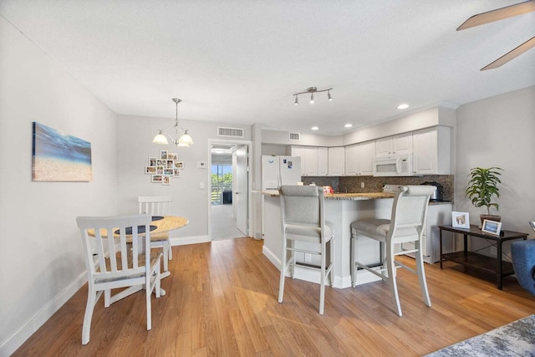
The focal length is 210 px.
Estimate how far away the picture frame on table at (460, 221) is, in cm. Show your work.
Endpoints: (451, 220), (469, 220)
True size ≈ 24.6 cm
Apparent size = 469 - 451 = 18 px
Depth = focal length · true size / apparent size = 210 · 24.6 / 18 = 287.0 cm
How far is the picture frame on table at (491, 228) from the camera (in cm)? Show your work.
Endpoints: (482, 225), (501, 229)
True size ≈ 24.0 cm
Apparent size = √((501 - 482)² + (229 - 225)²) = 19 px
Depth = focal length · true size / apparent size = 210 · 24.0 / 19 = 265.3 cm
